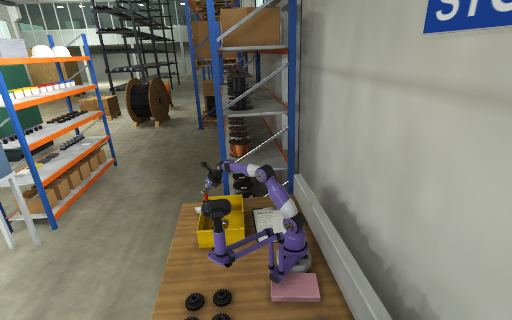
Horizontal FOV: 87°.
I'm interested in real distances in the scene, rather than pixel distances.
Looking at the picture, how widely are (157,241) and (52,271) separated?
2.891ft

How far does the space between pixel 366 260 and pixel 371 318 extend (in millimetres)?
492

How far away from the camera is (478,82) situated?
0.63m

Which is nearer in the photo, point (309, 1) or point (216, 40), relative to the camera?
point (216, 40)

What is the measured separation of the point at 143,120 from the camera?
757.1 cm

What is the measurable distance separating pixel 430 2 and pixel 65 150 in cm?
434.9

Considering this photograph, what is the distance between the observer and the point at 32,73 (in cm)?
1226.9

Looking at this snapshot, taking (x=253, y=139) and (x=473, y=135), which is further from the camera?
(x=253, y=139)

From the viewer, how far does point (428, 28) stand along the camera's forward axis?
76.8 cm

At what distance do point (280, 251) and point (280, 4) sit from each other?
1585mm

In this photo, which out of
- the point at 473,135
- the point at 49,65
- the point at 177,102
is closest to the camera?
the point at 473,135

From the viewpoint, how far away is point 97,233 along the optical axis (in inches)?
113.25

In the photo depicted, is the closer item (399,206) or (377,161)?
(399,206)

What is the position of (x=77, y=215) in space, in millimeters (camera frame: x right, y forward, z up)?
(-2113, 3223, -657)

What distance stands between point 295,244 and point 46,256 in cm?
266.0

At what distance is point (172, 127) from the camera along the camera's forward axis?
22.809 ft

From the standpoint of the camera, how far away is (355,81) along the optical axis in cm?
123.6

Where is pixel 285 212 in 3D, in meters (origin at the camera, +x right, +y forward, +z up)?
(0.117, 1.078, -0.208)

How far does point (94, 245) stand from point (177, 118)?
5.65 m

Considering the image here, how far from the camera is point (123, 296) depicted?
2.11m

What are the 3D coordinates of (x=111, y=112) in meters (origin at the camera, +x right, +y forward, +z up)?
(-4.233, 7.976, 1.391)

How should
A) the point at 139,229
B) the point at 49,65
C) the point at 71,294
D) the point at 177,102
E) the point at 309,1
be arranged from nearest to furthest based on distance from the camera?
the point at 309,1, the point at 71,294, the point at 139,229, the point at 177,102, the point at 49,65

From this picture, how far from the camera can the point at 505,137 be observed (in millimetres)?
579
